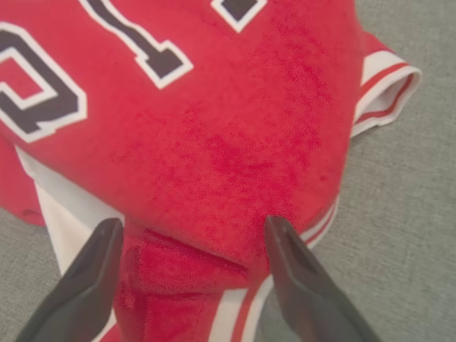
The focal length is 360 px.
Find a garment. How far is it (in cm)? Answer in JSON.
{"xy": [151, 48], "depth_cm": 9.6}
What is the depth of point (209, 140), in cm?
9.6
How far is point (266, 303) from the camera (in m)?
0.143
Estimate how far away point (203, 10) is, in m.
0.100
